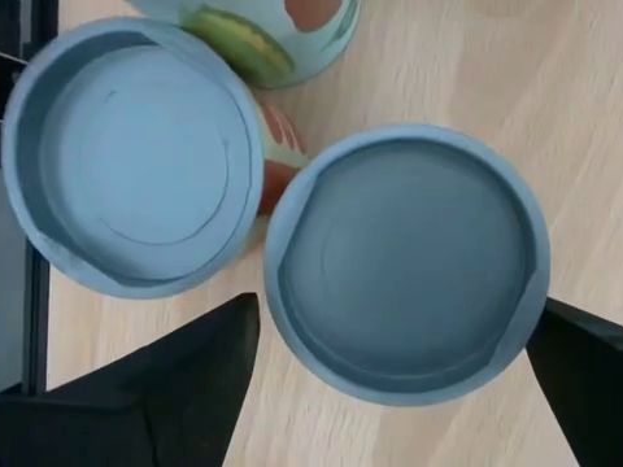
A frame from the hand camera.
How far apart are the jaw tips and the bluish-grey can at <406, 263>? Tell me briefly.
Around 0.017 meters, I'd say.

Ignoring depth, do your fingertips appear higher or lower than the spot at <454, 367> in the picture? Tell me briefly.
The fingertips are higher in the picture.

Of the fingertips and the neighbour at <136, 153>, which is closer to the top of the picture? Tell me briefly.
The neighbour at <136, 153> is nearer the top of the picture than the fingertips.

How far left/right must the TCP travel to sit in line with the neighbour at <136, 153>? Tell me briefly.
Maybe 0.065 meters left.

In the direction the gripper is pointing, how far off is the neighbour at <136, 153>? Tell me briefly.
Still 0.009 meters.

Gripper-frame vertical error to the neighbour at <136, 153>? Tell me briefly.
Shift 0.039 meters up.

